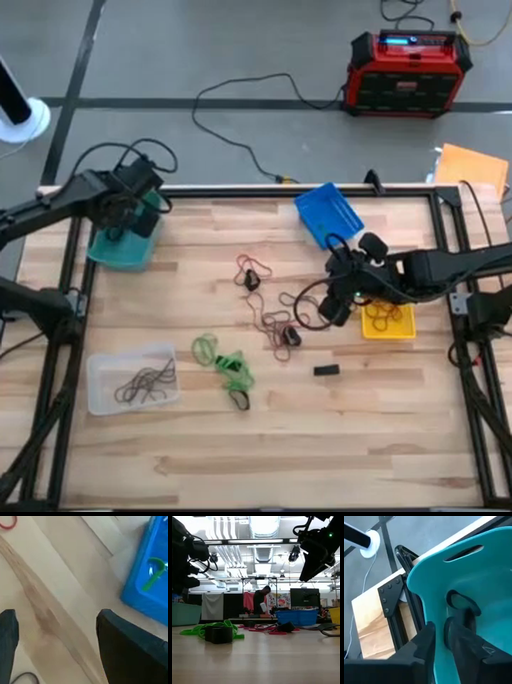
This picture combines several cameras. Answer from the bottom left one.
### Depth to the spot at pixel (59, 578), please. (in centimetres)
About 27.1 centimetres

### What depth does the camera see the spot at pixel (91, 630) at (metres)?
About 0.267 metres

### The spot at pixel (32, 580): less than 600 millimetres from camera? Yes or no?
Yes

